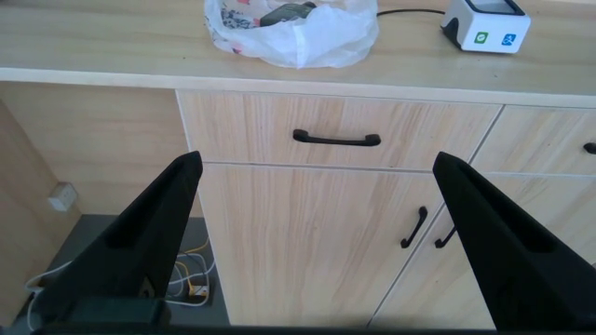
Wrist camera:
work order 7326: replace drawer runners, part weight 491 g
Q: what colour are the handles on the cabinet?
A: the cabinet handles are black.
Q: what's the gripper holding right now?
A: nothing, it's empty
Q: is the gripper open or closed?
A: it's open
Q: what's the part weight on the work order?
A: 491 g
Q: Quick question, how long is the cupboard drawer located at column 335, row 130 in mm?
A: 443
